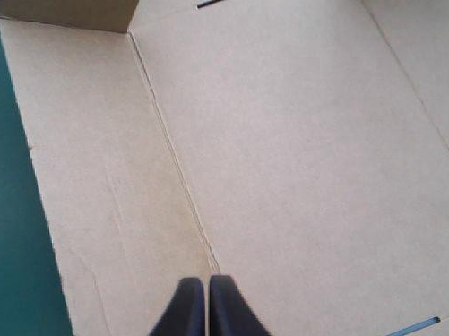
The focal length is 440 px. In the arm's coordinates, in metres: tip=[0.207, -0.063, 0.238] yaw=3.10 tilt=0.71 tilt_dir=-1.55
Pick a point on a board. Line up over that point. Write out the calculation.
Board: at (295, 179)
Where the gripper would land: (221, 334)
Gap right in the picture ≈ 0.056 m
Gap up in the picture ≈ 0.102 m
Picture right, in the arm's axes = (cos(yaw), sin(yaw)) = (cos(3.10), sin(3.10)) = (-0.999, 0.042)
Picture up, in the arm's axes = (-sin(yaw), cos(yaw)) = (-0.042, -0.999)
Move = gap right * picture right + gap up * picture up = 0.056 * (-0.999, 0.042) + 0.102 * (-0.042, -0.999) = (-0.060, -0.100) m
Goal = tip + move = (0.207, -0.063) + (-0.060, -0.100) = (0.147, -0.163) m
Length of the move = sqrt((-0.060)^2 + (-0.100)^2) = 0.117 m
Lined up before the move (within 0.02 m)? 0.117 >= 0.02, so no
